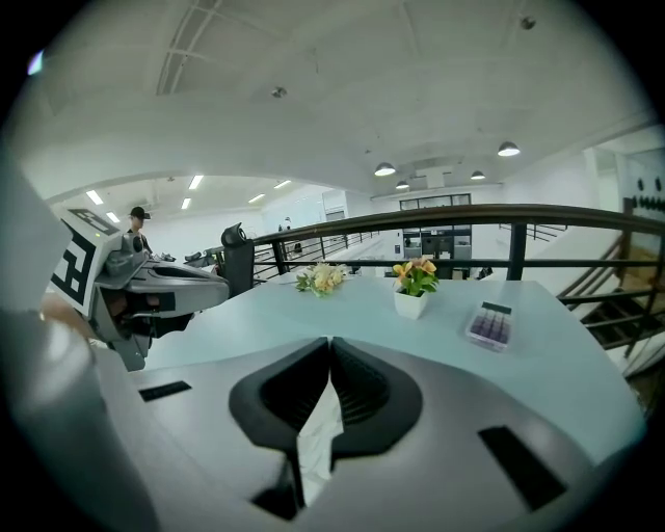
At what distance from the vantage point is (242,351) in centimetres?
30.4

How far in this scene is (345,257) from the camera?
4.362 m

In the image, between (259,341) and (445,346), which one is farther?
(259,341)

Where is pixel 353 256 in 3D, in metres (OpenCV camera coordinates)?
(0.600, -0.179, 4.683)

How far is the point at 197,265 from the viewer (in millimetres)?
2540

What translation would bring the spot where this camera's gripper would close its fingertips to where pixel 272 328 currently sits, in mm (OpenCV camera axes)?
(-157, 127, 281)

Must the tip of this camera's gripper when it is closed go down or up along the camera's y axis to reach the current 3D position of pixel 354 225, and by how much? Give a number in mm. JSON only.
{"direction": "up", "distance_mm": 226}

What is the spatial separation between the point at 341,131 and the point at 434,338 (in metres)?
4.269

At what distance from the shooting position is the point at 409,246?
21.677 ft

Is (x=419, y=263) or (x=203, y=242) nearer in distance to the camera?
(x=419, y=263)

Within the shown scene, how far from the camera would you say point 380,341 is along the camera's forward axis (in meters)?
0.294

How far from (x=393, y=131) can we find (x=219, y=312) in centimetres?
476.7

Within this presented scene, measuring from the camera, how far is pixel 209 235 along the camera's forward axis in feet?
14.724

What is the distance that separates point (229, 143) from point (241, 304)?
9.039 ft

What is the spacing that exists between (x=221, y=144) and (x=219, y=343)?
2886 mm

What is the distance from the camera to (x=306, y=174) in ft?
11.224

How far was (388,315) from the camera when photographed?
37.6cm

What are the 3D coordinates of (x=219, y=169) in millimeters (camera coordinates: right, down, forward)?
(-1845, -1492, 1989)

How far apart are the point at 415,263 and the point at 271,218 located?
20.947 ft

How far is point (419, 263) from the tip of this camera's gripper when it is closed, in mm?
297

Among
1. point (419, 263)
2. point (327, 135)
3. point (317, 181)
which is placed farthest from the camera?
point (317, 181)

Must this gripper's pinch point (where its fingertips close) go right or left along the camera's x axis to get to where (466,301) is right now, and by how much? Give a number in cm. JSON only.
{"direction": "right", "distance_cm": 36.6}

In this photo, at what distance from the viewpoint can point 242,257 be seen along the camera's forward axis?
44.05 inches

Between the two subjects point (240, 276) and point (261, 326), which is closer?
point (261, 326)

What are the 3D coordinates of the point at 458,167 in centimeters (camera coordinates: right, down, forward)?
(421.4, -318.6, 398.5)

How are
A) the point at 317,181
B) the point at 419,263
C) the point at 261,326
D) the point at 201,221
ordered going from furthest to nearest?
the point at 201,221 > the point at 317,181 > the point at 261,326 > the point at 419,263

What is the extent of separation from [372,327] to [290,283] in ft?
1.630
